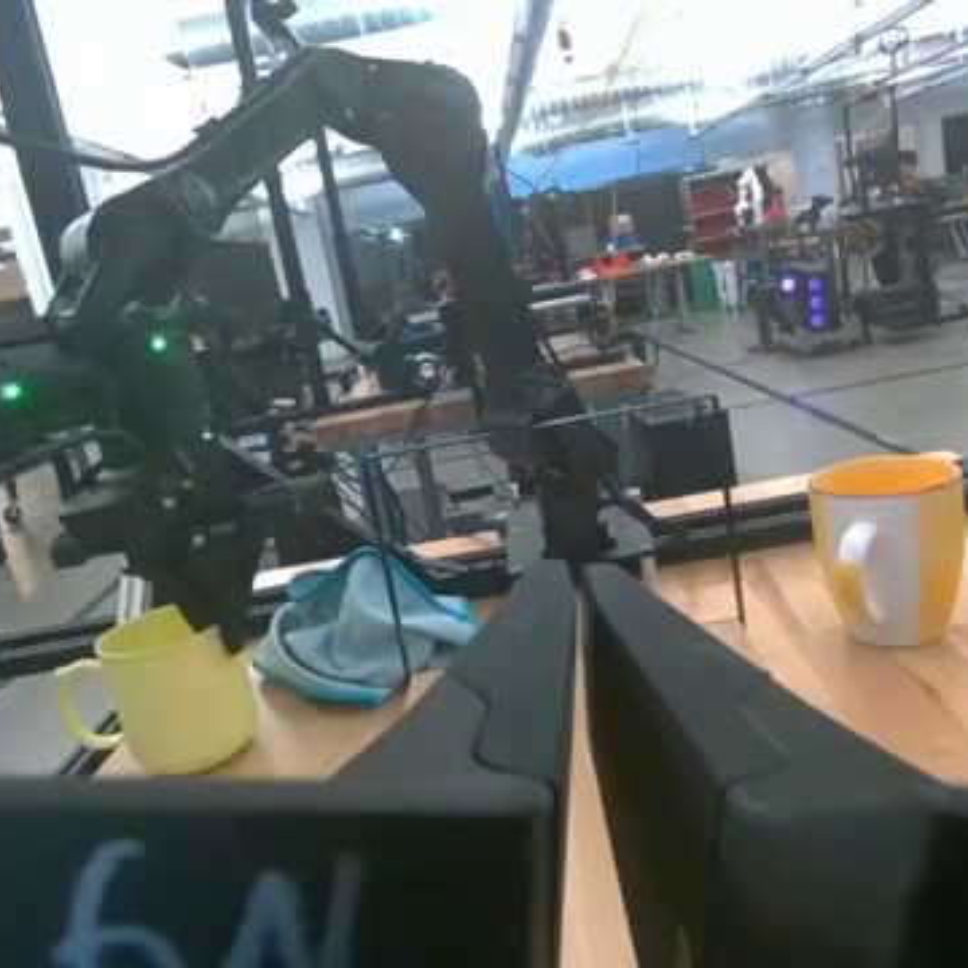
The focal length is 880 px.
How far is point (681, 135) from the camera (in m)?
4.691
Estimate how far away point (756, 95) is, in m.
4.660
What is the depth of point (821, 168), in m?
4.747
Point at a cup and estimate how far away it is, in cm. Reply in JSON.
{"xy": [885, 498], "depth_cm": 51.0}
